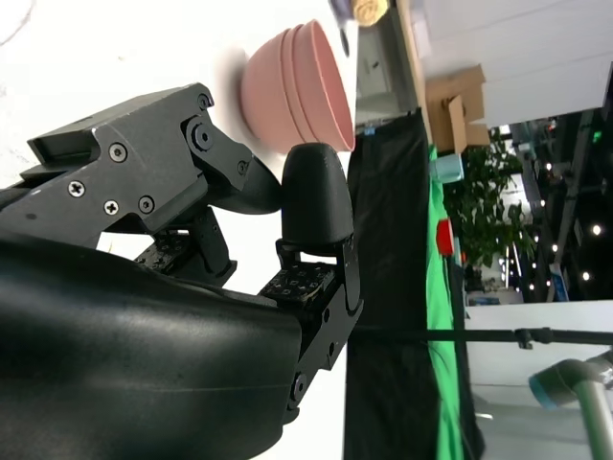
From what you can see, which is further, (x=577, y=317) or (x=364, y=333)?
(x=577, y=317)

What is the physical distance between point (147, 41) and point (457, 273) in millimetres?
1258

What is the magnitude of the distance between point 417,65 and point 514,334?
150.2 cm

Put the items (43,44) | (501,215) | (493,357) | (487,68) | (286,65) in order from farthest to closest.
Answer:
(501,215)
(487,68)
(493,357)
(286,65)
(43,44)

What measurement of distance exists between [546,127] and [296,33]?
4.626 metres

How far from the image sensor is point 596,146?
3.889m

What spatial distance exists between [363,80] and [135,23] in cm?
185.0

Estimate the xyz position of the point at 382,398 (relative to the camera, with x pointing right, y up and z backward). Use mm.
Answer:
(159, -360, -816)

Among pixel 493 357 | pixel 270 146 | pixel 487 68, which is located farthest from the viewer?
pixel 487 68

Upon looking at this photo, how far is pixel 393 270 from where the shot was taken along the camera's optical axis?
3.214ft

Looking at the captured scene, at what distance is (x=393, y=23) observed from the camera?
1710 mm

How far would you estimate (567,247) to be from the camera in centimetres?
411.8

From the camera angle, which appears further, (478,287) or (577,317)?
(478,287)

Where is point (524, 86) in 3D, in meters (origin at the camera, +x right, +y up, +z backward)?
(1.257, 0.851, -2.184)

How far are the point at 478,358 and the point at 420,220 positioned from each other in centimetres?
121.7

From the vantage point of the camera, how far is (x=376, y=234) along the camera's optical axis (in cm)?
103.5

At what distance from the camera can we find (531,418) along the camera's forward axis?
143.5 centimetres

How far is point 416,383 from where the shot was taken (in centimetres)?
81.4

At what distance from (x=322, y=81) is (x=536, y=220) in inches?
183.76

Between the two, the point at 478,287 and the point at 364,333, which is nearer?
the point at 364,333

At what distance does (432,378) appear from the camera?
2.665ft

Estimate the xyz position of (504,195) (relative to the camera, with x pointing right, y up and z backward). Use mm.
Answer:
(1957, 375, -3769)

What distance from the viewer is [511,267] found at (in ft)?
14.006
